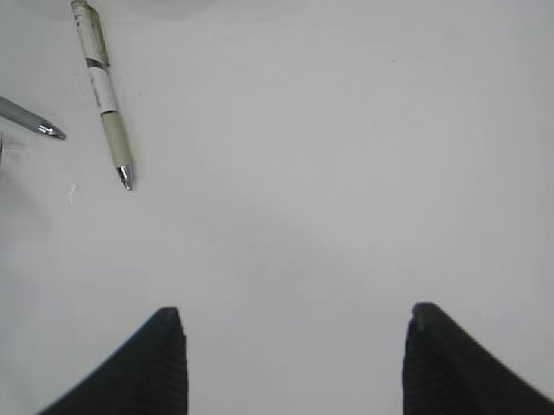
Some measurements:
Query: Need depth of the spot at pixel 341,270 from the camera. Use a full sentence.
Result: By my estimate, the spot at pixel 341,270 is 397 mm from the camera.
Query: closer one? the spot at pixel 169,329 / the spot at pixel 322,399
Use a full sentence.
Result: Of the spot at pixel 169,329 and the spot at pixel 322,399, the one in front from the camera's view is the spot at pixel 169,329.
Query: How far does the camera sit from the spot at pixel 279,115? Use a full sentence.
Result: The estimated depth of the spot at pixel 279,115 from the camera is 408 mm.
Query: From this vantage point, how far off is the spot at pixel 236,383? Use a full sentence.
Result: The picture puts the spot at pixel 236,383 at a depth of 386 mm.
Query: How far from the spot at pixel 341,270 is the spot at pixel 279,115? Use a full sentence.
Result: The spot at pixel 279,115 and the spot at pixel 341,270 sit about 119 mm from each other.
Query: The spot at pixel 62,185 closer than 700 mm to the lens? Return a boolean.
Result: true
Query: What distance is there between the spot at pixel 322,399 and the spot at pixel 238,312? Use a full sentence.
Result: The estimated distance from the spot at pixel 238,312 to the spot at pixel 322,399 is 82 mm.
